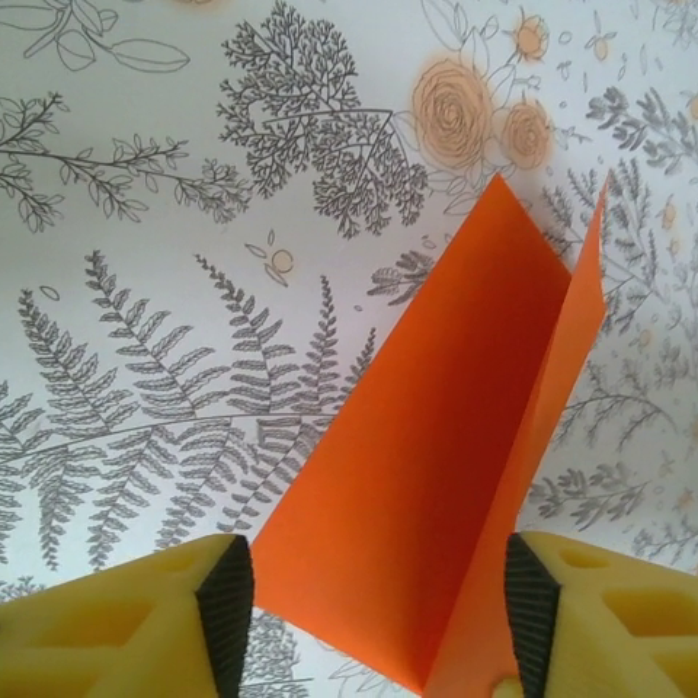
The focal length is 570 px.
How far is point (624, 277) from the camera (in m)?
0.292
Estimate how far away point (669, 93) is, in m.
0.294
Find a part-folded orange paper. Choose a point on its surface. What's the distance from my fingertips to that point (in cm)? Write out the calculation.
Where the fingertips would meet: at (379, 557), depth ≈ 9.4 cm
Part-folded orange paper: at (381, 548), depth ≈ 21.9 cm
Forward = object depth − fingertip depth = 21.9 − 9.4 = 12.5 cm
Right of the fingertips ≈ 0.3 cm
Down from the fingertips ≈ 4.3 cm
Distance = √(forward² + right² + down²) = √(12.5² + 0.3² + 4.3²) = 13.2 cm
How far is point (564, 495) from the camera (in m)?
0.289
